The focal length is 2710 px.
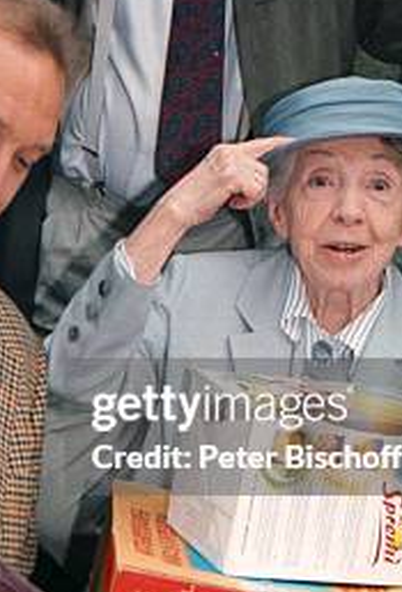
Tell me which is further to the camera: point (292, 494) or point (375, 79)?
point (375, 79)

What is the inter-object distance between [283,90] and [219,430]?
0.53 meters

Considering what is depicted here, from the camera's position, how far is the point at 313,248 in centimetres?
283

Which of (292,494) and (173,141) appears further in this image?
(173,141)

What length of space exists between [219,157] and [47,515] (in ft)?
1.34

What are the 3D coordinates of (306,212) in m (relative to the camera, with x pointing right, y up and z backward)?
(0.11, 0.09, -2.83)

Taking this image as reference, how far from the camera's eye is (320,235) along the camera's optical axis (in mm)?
2826

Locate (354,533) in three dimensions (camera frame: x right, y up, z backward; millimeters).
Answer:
(142, -220, -2522)

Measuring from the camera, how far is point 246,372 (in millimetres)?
2715

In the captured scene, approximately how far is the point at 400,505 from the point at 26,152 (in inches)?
19.2

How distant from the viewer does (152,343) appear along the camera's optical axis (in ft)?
9.08

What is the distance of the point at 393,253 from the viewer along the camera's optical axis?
2.86m

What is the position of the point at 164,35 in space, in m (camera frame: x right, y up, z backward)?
(-0.04, 0.29, -3.00)

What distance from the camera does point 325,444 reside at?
2.56 m

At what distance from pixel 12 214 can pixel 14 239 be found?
1.3 inches

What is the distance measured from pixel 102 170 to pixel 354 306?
387 mm

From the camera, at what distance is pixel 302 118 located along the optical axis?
2.88 m

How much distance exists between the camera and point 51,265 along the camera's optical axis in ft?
9.95

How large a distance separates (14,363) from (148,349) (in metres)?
0.15

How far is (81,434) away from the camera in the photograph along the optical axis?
8.98ft
